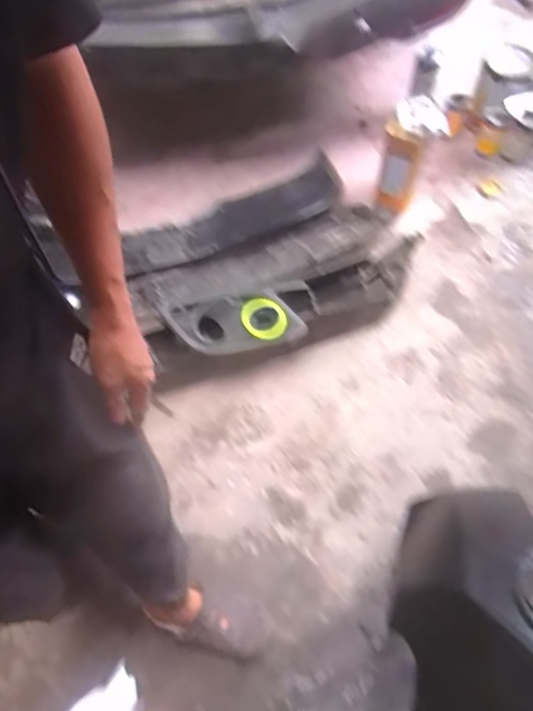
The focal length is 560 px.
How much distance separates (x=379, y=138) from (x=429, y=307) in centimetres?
58.0

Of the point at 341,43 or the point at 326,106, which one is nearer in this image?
the point at 341,43

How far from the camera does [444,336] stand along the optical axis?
1418 millimetres

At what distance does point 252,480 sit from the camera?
1264 mm

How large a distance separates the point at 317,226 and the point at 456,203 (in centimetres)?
43.9

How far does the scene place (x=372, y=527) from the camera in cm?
121.8

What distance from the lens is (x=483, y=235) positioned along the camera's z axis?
1544 mm

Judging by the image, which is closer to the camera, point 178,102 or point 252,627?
point 252,627

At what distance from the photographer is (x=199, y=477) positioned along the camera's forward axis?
4.185 feet

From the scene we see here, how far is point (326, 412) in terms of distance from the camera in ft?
4.372

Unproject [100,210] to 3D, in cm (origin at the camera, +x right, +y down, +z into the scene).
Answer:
(-15.4, -13.4, 51.9)

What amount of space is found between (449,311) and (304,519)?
25.97 inches

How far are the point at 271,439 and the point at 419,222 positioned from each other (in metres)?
0.759

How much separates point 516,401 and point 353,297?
462 millimetres

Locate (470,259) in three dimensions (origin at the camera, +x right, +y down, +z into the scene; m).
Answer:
(0.555, -0.261, 1.523)

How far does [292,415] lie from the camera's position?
1.330 m

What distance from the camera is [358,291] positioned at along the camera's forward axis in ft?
4.598

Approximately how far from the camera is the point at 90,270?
55.0 cm

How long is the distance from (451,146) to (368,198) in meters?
0.332

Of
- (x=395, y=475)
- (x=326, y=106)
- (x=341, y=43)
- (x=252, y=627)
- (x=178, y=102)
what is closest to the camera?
(x=252, y=627)

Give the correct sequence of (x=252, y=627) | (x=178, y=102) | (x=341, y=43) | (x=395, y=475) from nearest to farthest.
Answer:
(x=252, y=627), (x=395, y=475), (x=341, y=43), (x=178, y=102)

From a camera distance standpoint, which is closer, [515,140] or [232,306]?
[232,306]

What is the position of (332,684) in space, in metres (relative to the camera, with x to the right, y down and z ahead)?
(0.128, 0.636, 1.085)
